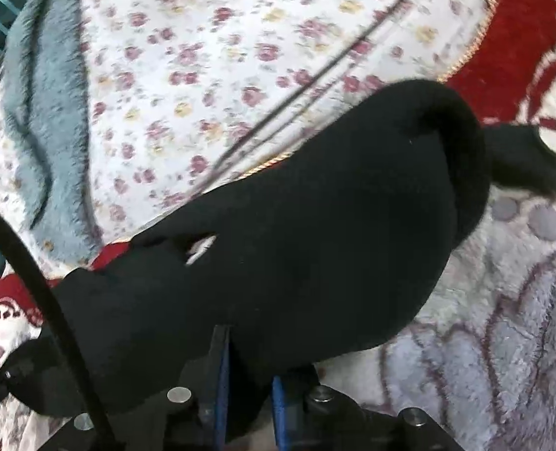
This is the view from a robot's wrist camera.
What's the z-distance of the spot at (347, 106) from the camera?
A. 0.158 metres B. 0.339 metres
B. 0.339 metres
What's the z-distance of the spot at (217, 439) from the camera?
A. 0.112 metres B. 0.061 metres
B. 0.061 metres
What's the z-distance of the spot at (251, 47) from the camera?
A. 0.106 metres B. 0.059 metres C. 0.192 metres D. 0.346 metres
D. 0.346 metres
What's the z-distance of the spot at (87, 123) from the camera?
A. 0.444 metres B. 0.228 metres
A. 0.444 metres
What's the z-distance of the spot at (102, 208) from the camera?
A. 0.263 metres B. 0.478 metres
B. 0.478 metres
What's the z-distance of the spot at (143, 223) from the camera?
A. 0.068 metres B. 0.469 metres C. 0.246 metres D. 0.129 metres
B. 0.469 metres
